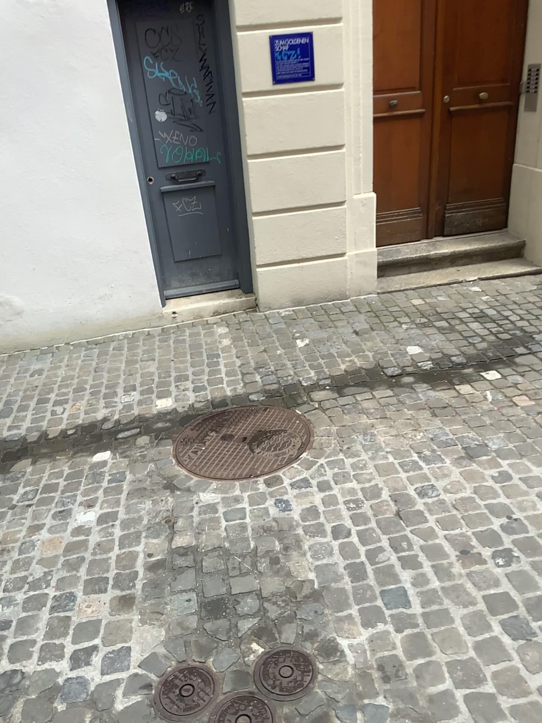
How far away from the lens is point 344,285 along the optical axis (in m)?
4.55

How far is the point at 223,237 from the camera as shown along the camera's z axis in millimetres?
4484

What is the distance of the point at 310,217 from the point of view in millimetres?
4246

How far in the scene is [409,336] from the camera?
3.94 metres

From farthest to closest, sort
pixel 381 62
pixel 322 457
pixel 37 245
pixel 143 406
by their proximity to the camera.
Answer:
pixel 381 62 → pixel 37 245 → pixel 143 406 → pixel 322 457

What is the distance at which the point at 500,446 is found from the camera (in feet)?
8.91

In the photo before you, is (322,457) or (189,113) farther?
(189,113)

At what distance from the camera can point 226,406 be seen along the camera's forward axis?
11.0 feet

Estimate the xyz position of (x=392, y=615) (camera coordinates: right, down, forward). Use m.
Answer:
(0.39, 0.83, 1.91)

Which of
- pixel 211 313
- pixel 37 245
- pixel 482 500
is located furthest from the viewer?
pixel 211 313

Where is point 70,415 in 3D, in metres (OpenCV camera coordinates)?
(-1.14, 0.35, 3.43)

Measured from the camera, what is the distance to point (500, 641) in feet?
5.85

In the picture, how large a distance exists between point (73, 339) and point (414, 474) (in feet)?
8.89

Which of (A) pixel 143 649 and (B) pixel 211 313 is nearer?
(A) pixel 143 649

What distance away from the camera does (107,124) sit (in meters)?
3.77

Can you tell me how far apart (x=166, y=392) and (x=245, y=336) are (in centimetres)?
80

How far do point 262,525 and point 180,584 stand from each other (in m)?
0.41

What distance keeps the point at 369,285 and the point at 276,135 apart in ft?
4.38

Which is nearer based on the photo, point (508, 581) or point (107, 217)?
point (508, 581)

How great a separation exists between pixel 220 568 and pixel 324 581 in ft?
1.27

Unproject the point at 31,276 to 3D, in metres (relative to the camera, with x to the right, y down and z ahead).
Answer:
(-1.62, -0.52, 4.08)

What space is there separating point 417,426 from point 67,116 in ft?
9.16

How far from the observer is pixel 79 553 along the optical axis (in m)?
2.34
